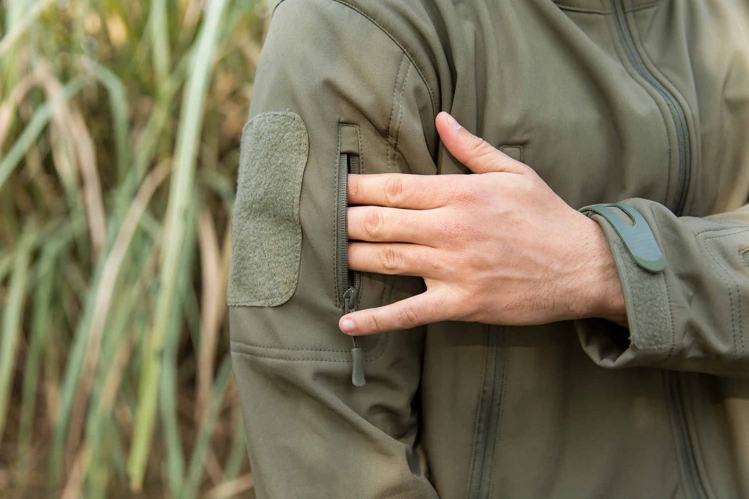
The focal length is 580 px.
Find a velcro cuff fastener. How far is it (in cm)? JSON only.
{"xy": [633, 235], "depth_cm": 37.3}
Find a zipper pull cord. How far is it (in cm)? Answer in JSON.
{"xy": [354, 341], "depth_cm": 38.3}
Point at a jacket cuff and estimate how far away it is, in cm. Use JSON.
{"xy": [636, 295], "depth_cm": 36.3}
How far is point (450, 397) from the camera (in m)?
0.42
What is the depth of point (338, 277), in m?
0.38
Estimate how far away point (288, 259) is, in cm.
37.4
